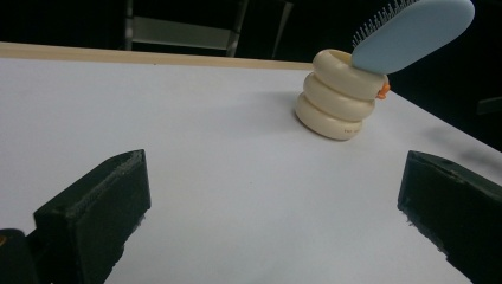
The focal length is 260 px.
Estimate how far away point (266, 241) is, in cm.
19.9
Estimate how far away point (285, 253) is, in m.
0.195
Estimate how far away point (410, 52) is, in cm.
27.3
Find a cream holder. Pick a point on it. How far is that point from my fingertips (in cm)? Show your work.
Where the fingertips would meet: at (272, 159), depth ≈ 11.4 cm
Cream holder: at (335, 103), depth ≈ 32.8 cm
Forward = object depth − fingertip depth = 32.8 − 11.4 = 21.4 cm
Right of the fingertips ≈ 9.8 cm
Down from the fingertips ≈ -5.7 cm
Straight-line distance = √(forward² + right² + down²) = √(21.4² + 9.8² + (-5.7)²) = 24.2 cm
